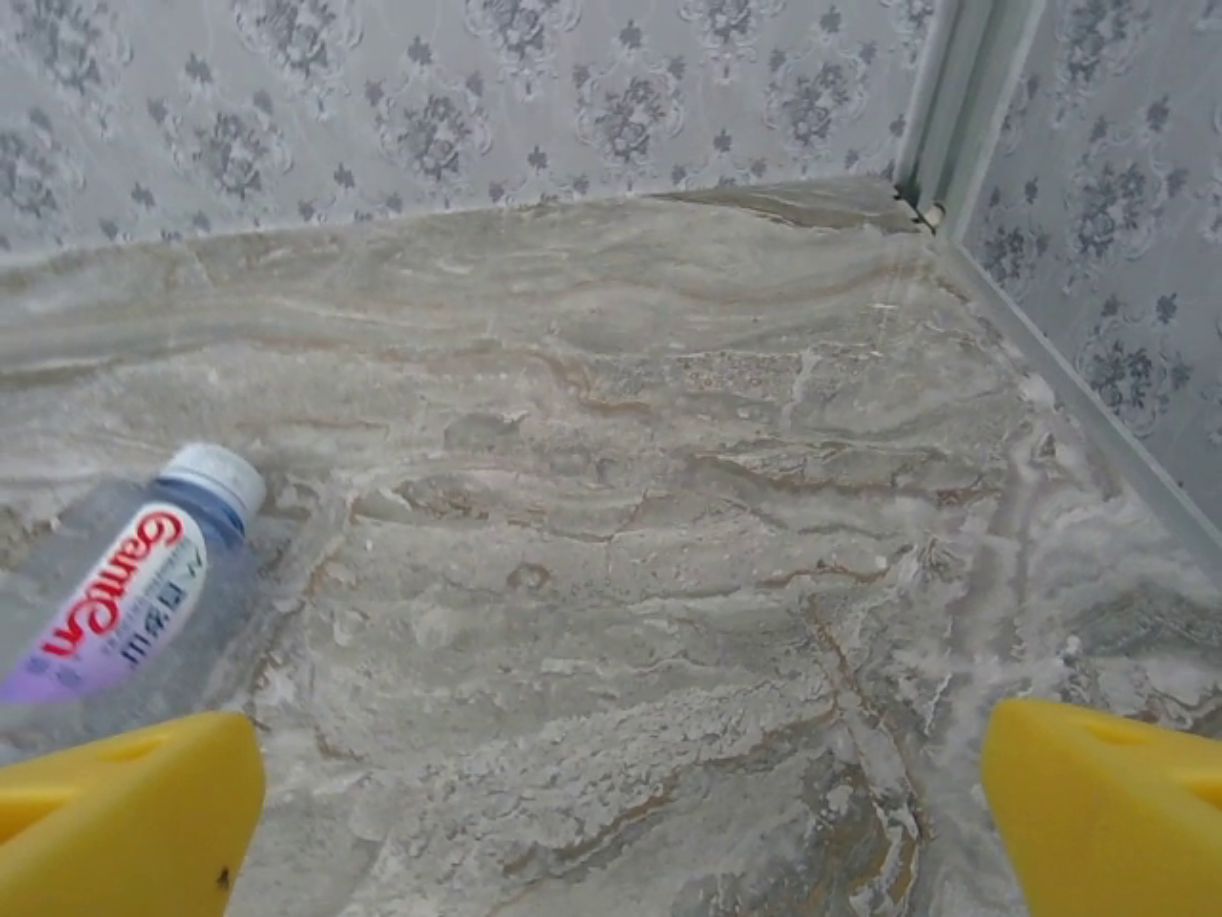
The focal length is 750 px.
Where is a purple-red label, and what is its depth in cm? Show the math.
Location: (142, 591)
Edges: (75, 591), (152, 654)
Size in the image = sqrt((152 - 75)^2 + (654 - 591)^2) = 99 px
Actual size ≈ 2.5 cm
Distance from the camera = focal length * actual size / size in the image = 750 * 2.5 / 99 = 18.9 cm
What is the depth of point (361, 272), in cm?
39.6
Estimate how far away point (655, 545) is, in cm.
27.0
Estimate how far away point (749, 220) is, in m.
0.425
